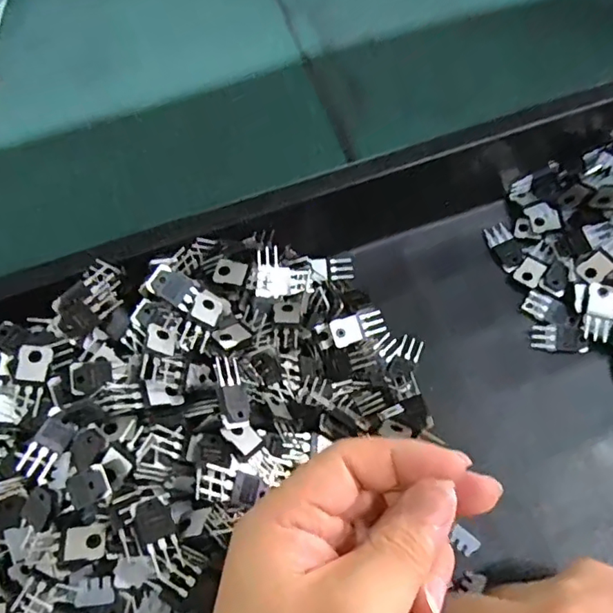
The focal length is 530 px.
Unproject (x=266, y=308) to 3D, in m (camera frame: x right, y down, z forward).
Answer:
(-0.023, 0.001, 0.299)

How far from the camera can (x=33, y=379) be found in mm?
263

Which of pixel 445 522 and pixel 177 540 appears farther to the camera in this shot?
pixel 177 540

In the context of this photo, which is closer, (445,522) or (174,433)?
(445,522)

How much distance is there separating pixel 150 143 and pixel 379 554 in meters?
0.364

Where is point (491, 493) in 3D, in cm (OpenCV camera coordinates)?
(7.0, 7.1, 20.1)

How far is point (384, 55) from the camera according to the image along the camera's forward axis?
412 millimetres

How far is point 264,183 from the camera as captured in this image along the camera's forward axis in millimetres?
409

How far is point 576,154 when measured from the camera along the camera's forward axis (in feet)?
1.177

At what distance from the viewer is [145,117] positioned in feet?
1.474

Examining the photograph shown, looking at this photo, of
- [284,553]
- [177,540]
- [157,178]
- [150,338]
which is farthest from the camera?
[157,178]

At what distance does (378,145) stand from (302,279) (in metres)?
0.144

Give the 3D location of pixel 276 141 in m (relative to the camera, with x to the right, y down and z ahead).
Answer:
(-0.024, -0.131, 0.423)

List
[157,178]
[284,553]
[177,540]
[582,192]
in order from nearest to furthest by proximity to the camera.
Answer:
[284,553]
[177,540]
[582,192]
[157,178]

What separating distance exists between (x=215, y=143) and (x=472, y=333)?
249 millimetres

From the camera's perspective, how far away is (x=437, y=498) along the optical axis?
0.189 metres

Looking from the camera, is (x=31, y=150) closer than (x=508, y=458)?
No

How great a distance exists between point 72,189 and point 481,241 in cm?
30.6

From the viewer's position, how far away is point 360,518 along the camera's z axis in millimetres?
206

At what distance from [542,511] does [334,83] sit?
1.112 feet

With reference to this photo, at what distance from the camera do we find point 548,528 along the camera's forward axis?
0.293 m

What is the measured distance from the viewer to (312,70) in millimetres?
439

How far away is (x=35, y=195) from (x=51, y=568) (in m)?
0.277
